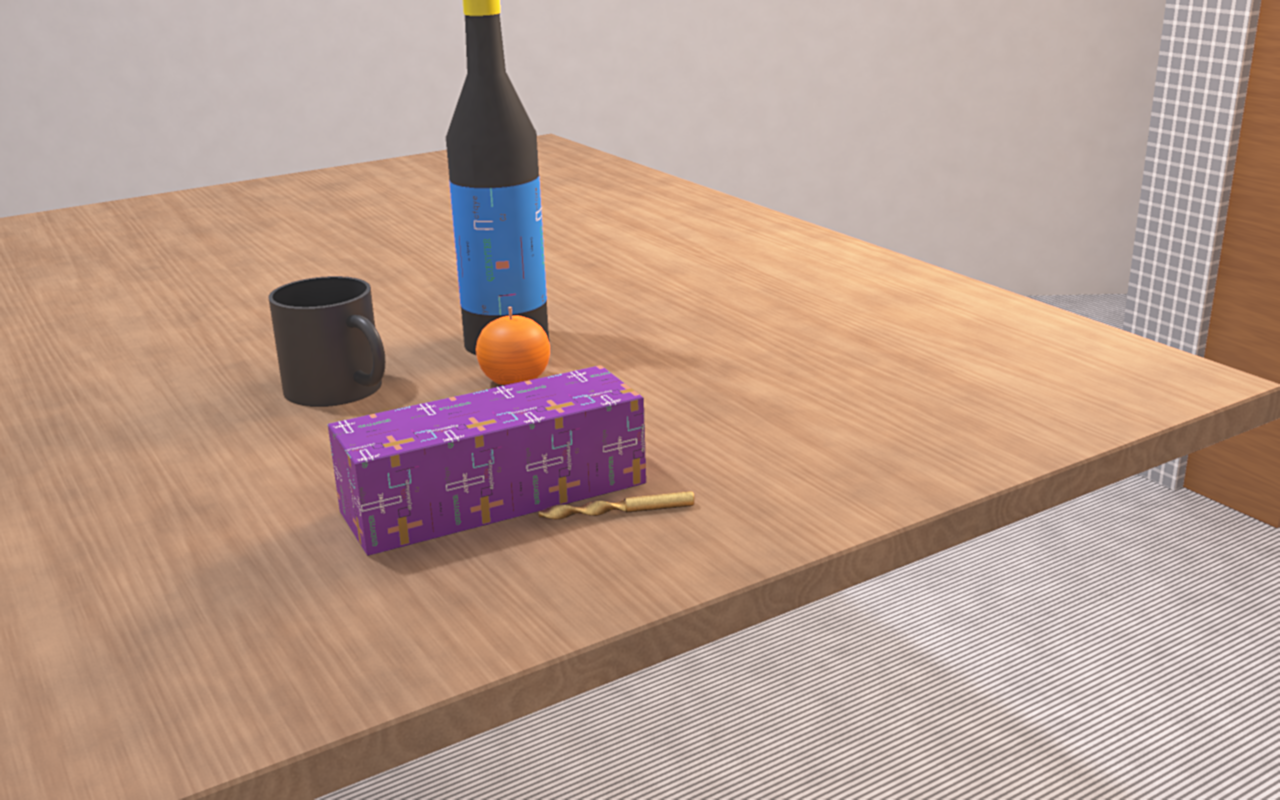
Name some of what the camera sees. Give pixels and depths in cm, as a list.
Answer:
- mug [327,341]: 99.7 cm

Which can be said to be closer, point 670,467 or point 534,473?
point 534,473

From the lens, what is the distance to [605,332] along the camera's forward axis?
1.155m

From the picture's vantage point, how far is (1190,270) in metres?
2.652

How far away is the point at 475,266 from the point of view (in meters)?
1.074

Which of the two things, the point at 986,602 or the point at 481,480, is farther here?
the point at 986,602

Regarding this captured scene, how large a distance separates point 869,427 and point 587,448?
9.17 inches

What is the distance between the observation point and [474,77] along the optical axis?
1030mm

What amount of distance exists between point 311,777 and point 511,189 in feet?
1.813

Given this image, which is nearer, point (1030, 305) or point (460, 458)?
point (460, 458)

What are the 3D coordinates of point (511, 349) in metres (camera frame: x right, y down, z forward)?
(-0.102, -0.040, 1.012)

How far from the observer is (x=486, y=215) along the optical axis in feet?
3.452

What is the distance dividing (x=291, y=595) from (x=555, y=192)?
94.9 cm

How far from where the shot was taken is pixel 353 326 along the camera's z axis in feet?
3.266

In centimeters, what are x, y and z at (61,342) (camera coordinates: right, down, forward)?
(-53.2, -5.3, 117.1)

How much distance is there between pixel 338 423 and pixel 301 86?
3.240 meters

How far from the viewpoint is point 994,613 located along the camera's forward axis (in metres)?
2.402

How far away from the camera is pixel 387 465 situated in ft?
2.573
